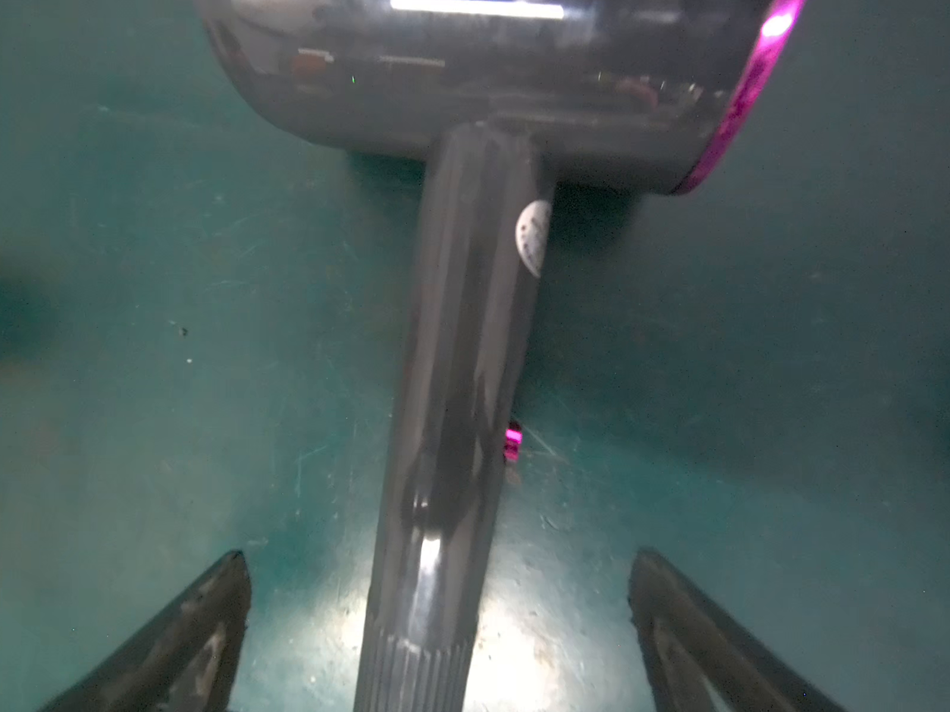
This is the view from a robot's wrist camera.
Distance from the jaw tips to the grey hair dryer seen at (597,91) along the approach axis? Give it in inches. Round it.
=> around 1 inch
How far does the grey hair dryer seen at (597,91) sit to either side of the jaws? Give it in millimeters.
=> 30 millimeters right
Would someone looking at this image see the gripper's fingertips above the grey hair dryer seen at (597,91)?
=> no
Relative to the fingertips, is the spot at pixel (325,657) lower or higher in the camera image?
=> lower
